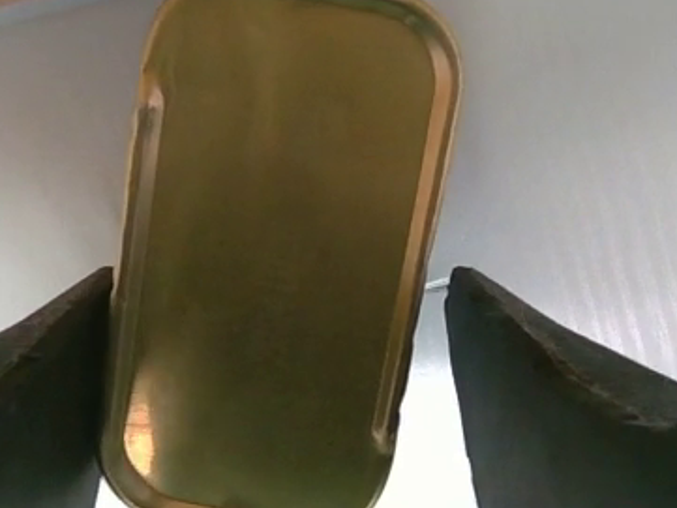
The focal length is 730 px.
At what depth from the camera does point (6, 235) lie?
16.3cm

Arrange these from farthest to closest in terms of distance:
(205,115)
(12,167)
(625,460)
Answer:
(12,167)
(205,115)
(625,460)

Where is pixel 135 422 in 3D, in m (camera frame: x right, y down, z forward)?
(-0.033, 0.028, 0.121)

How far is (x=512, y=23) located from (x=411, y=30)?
2.16 inches

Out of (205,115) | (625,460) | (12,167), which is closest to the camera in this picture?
(625,460)

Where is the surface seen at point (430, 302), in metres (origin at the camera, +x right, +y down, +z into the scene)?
(0.021, 0.011, 0.171)

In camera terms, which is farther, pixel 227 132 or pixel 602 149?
pixel 602 149

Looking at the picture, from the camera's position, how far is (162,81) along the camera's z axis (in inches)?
4.35

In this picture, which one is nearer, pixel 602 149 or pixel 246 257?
pixel 246 257

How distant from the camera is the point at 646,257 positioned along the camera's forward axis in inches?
6.66

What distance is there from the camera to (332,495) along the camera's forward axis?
4.93 inches

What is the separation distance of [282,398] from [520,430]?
38mm

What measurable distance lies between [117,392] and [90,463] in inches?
0.50

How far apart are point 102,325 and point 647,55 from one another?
126mm

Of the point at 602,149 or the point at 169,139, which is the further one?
the point at 602,149

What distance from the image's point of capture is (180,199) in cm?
11.4

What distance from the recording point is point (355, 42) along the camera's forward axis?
111mm

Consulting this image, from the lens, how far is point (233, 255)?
0.380 ft

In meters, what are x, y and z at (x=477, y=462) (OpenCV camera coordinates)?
(0.024, 0.036, 0.130)

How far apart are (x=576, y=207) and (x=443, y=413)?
5.7cm

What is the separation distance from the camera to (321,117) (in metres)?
0.11

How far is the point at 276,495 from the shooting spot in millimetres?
125

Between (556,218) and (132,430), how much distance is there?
101 millimetres
